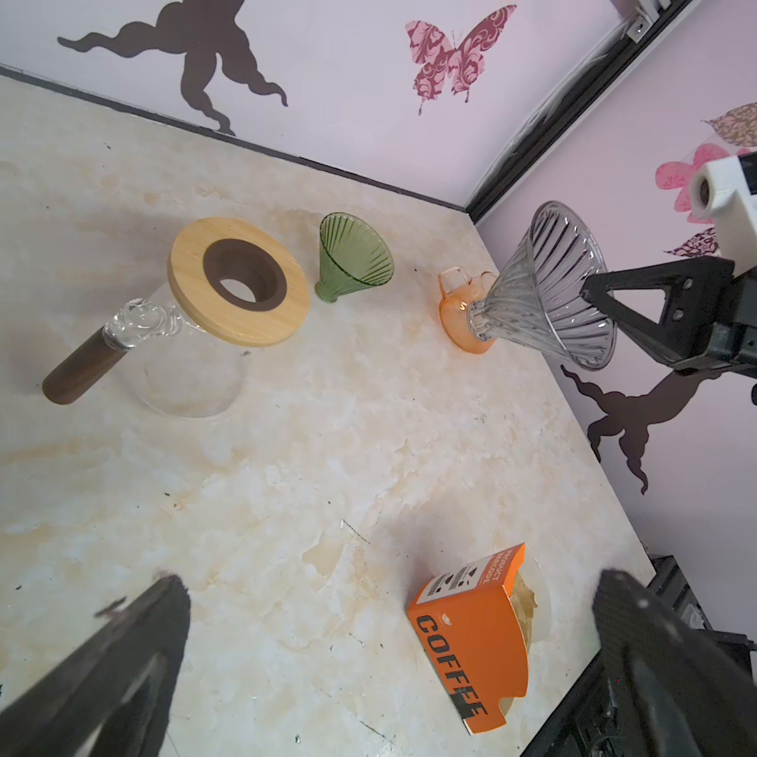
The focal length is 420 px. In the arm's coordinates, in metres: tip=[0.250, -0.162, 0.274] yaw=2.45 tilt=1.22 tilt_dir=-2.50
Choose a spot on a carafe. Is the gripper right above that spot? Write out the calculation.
Carafe: pixel (183, 374)
Going straight down, the gripper lands at: (154, 685)
Offset right in the image ≈ -0.044 m (measured in the arm's xy plane; from this camera angle, the point appears right of the landing spot)
Offset up in the image ≈ 0.207 m
Image right, in the arm's axes = (cos(yaw), sin(yaw)) = (cos(2.45), sin(2.45)) = (-0.770, 0.638)
Image up, in the arm's axes = (-sin(yaw), cos(yaw)) = (-0.638, -0.770)
Move = offset right * image right + offset up * image up = -0.044 * (-0.770, 0.638) + 0.207 * (-0.638, -0.770) = (-0.098, -0.187) m
Target = tip + move = (0.250, -0.162) + (-0.098, -0.187) = (0.152, -0.349) m
Length of the move = sqrt((-0.098)^2 + (-0.187)^2) = 0.211 m
Lined up (within 0.02 m)? 0.211 >= 0.02, so no
